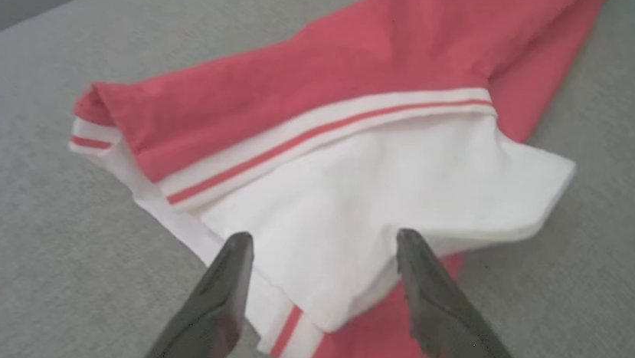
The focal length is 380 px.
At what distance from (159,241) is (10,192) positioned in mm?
79

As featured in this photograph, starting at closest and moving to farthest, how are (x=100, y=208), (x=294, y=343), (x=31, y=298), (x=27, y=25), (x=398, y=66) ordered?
(x=294, y=343) < (x=31, y=298) < (x=100, y=208) < (x=398, y=66) < (x=27, y=25)

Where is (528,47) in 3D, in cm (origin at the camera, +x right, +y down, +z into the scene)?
(12.8, -7.9, 22.9)

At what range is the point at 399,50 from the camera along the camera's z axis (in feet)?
0.634

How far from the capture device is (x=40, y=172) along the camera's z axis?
17.9 centimetres

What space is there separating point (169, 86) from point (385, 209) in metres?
0.097

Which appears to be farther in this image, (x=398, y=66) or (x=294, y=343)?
(x=398, y=66)

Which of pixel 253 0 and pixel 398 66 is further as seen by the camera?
pixel 253 0

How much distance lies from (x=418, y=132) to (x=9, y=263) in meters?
0.184

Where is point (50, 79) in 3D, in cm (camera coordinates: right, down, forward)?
(-15.4, -5.8, 22.1)

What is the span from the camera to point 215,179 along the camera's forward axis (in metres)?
0.153

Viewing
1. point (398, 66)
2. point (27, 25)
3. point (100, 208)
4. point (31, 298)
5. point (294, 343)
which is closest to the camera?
point (294, 343)

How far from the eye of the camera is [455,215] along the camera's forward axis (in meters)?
0.147

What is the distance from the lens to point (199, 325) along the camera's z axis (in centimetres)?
7.4

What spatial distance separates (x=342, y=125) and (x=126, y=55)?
151 mm

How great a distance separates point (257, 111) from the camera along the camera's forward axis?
0.538 feet

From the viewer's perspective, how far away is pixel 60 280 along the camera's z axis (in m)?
0.147

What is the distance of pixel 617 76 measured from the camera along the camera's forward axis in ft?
0.791

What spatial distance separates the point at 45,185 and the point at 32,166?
0.015 meters

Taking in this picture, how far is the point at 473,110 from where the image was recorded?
0.585 feet

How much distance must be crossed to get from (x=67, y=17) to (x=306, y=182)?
0.775 feet

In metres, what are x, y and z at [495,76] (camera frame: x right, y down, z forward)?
(0.099, -0.057, 0.210)

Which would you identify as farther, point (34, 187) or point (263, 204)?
point (34, 187)
